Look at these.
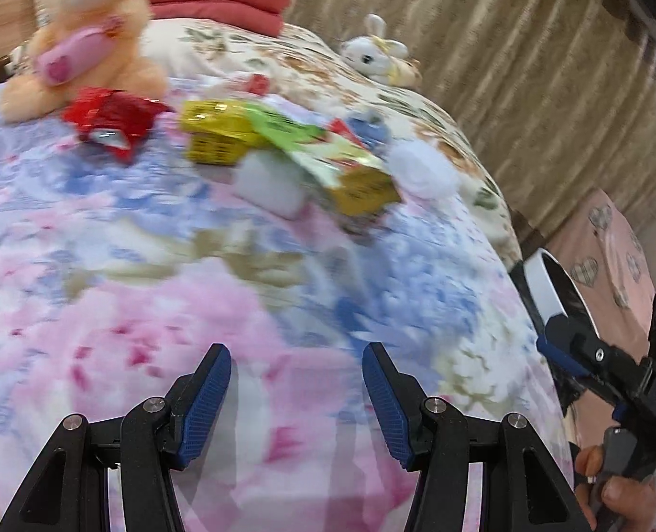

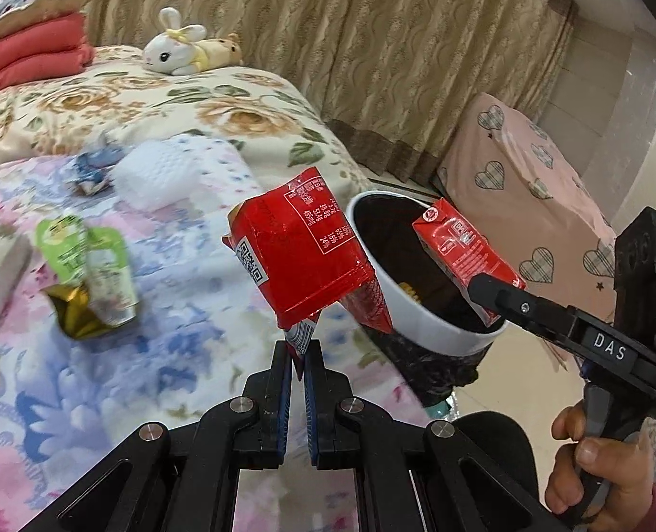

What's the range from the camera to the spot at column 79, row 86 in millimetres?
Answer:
About 351 millimetres
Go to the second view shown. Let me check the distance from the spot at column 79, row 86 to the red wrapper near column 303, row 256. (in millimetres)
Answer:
About 662 millimetres
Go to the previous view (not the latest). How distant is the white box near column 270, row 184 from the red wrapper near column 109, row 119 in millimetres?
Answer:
About 131 millimetres
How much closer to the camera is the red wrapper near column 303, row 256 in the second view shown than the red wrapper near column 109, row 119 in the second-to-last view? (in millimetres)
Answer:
55 millimetres
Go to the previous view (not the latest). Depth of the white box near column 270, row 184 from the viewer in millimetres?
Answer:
About 183 millimetres
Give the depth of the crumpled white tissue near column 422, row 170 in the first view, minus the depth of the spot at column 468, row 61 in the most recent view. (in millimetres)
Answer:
-1037 millimetres
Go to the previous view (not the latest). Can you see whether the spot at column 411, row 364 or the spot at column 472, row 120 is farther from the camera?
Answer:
The spot at column 472, row 120
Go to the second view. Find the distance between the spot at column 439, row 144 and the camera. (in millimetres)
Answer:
About 1716 millimetres
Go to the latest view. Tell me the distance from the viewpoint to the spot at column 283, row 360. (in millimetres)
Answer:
About 101 millimetres
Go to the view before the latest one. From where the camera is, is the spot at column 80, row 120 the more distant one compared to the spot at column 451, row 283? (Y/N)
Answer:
N
